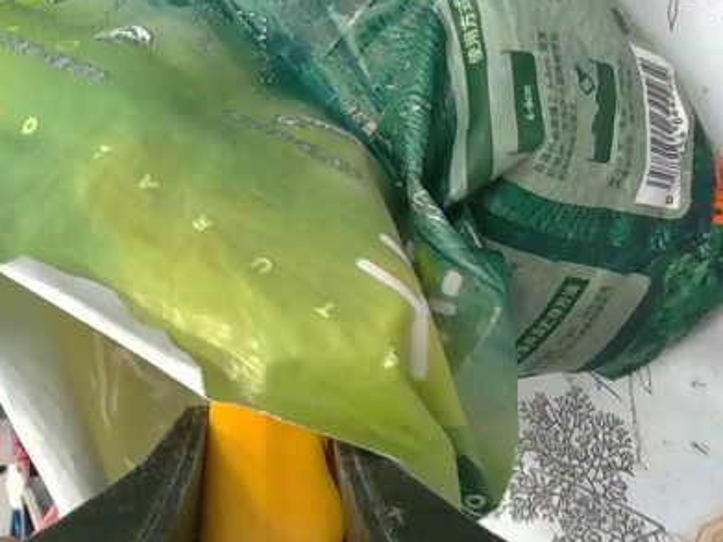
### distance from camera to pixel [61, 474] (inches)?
5.5 inches

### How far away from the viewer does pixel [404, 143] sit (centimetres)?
15.5 centimetres

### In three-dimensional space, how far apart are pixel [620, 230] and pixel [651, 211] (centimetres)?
0.9 centimetres

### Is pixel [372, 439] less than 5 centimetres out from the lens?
No

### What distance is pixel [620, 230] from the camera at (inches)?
7.0 inches

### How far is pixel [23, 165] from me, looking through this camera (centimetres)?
13.6 centimetres

